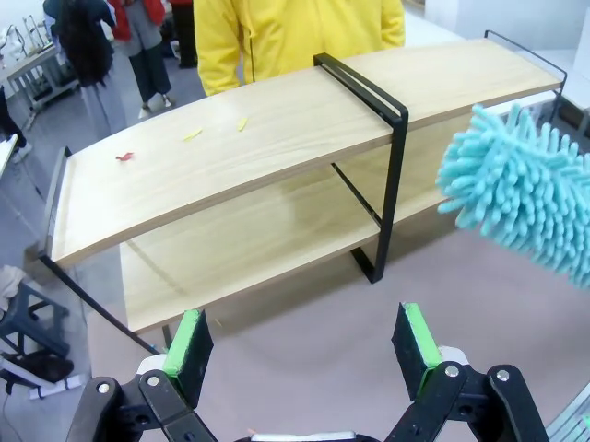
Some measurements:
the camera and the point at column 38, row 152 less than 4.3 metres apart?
yep

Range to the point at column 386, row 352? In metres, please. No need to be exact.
I'd estimate 0.53 metres.

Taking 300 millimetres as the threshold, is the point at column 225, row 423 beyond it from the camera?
yep

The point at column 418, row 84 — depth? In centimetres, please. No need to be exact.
41 centimetres, roughly.

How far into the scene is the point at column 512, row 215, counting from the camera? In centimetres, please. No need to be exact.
20 centimetres.

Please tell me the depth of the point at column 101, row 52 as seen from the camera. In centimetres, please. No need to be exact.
The depth is 191 centimetres.

